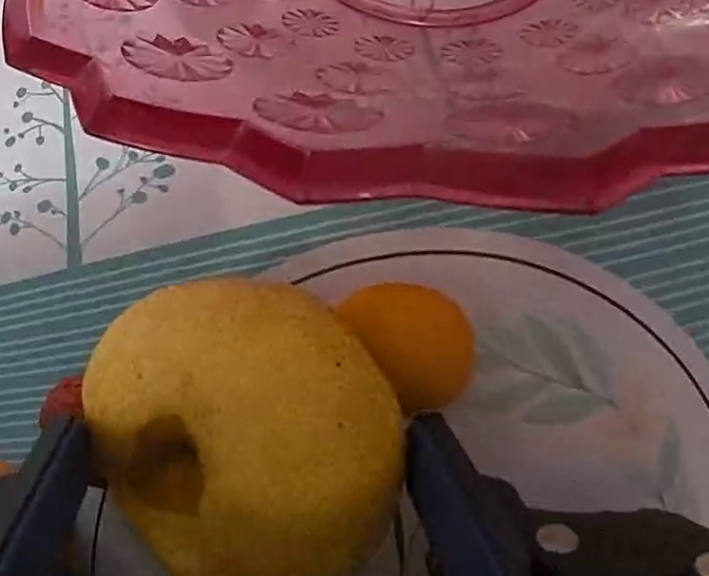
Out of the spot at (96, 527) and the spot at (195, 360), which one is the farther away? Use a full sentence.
Between the spot at (195, 360) and the spot at (96, 527), the one that lies farther from the camera is the spot at (96, 527).
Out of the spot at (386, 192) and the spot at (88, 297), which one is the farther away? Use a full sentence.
Between the spot at (88, 297) and the spot at (386, 192), the one that lies farther from the camera is the spot at (88, 297).
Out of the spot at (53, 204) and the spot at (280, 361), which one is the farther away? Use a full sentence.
Between the spot at (280, 361) and the spot at (53, 204), the one that lies farther from the camera is the spot at (53, 204).
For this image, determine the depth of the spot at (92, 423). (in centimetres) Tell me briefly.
The camera depth at the spot at (92, 423) is 10.3 cm.
